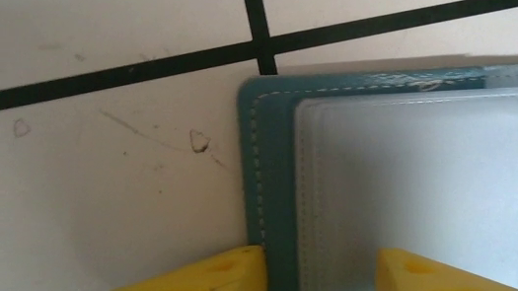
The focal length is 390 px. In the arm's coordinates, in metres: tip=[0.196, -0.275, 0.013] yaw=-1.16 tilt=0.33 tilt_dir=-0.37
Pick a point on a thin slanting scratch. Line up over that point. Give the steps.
Thin slanting scratch: pixel (111, 116)
Where the gripper would land: (316, 260)
Gap right in the picture ≈ -0.044 m
Gap up in the picture ≈ 0.038 m
Picture right, in the arm's axes = (cos(yaw), sin(yaw)) = (cos(-1.16), sin(-1.16)) = (0.399, -0.917)
Picture up, in the arm's axes = (-sin(yaw), cos(yaw)) = (0.917, 0.399)
Move = gap right * picture right + gap up * picture up = -0.044 * (0.399, -0.917) + 0.038 * (0.917, 0.399) = (0.017, 0.056) m
Target = tip + move = (0.196, -0.275) + (0.017, 0.056) = (0.213, -0.219) m
Distance to move = sqrt(0.017^2 + 0.056^2) = 0.059 m
Lined up before moving (within 0.02 m)? 0.059 >= 0.02, so no
